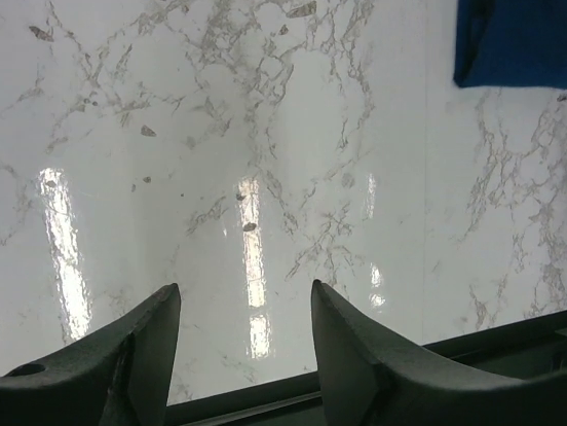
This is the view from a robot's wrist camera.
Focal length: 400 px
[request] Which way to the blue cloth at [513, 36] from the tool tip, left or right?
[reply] right
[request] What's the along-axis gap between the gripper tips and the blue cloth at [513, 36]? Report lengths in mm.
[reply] 283
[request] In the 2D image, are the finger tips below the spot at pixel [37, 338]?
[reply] no
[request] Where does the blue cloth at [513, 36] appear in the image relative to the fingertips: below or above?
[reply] above
